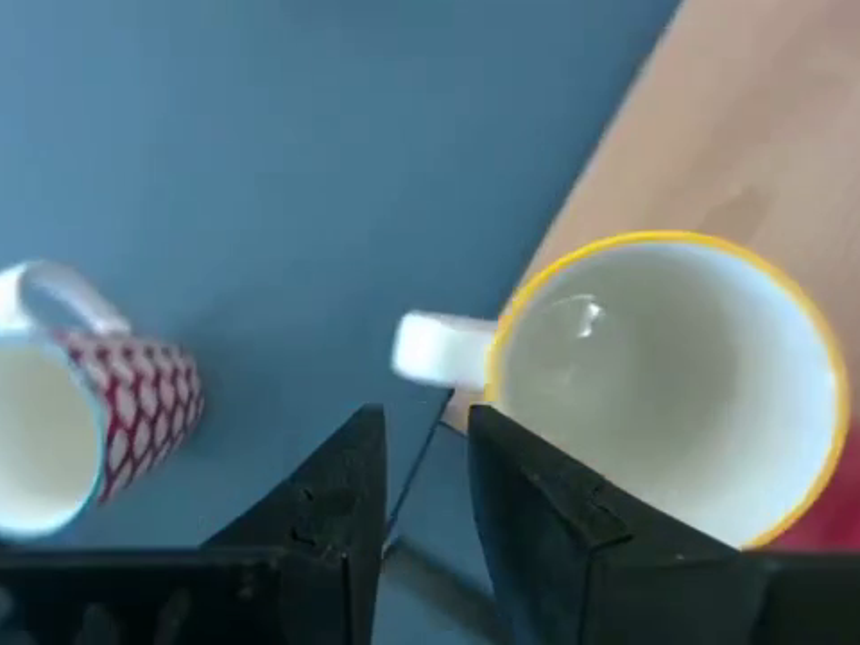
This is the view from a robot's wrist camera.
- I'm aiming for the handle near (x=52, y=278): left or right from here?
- Pretty sure it's left.
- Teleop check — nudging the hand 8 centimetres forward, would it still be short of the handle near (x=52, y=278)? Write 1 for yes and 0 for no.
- 1
